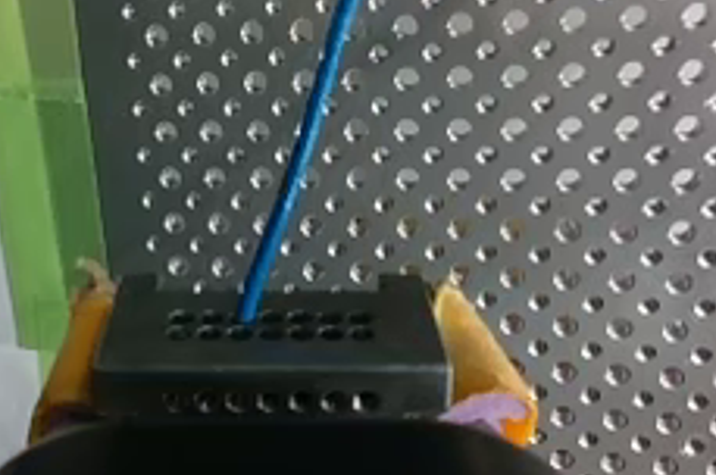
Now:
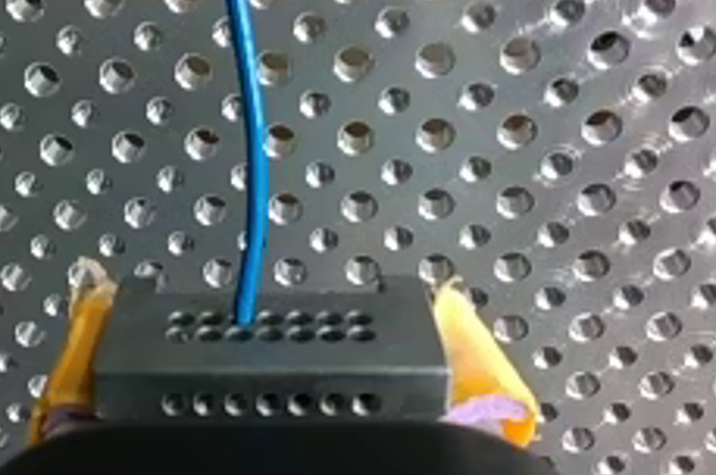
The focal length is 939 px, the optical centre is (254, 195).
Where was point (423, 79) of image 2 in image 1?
out of view
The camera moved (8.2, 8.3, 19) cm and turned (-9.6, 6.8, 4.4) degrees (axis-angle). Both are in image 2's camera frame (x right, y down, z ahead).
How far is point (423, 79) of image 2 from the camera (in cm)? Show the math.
Match in image 1: out of view, so can't triangulate
Depth ≈ 23.2 cm
